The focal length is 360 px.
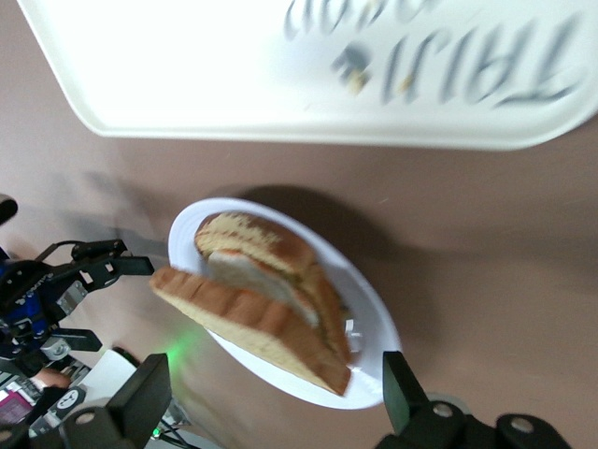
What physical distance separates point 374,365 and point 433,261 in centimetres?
9.6

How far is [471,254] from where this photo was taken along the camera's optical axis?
21.1 centimetres

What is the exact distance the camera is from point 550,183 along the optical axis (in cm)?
16.9

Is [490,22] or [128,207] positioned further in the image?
[128,207]

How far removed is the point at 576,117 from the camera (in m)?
0.143

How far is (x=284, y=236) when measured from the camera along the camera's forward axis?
0.224 meters

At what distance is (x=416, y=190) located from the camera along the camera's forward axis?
208 mm

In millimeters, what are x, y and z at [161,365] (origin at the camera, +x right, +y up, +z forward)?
(-55, -54, 140)

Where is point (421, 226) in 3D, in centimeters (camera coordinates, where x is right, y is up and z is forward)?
(7.3, -0.1, 21.8)

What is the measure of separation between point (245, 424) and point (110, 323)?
32.1cm

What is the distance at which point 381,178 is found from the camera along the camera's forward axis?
0.706 ft

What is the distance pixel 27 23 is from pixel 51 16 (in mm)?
44

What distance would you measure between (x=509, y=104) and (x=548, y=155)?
31mm

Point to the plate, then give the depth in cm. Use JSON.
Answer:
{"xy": [376, 323], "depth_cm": 24.2}

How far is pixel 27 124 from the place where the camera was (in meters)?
0.415

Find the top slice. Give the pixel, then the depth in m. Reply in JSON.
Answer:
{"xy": [245, 323], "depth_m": 0.235}

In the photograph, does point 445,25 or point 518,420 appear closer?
point 518,420

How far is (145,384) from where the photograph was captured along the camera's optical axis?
126 millimetres

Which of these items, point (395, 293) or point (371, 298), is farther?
point (395, 293)
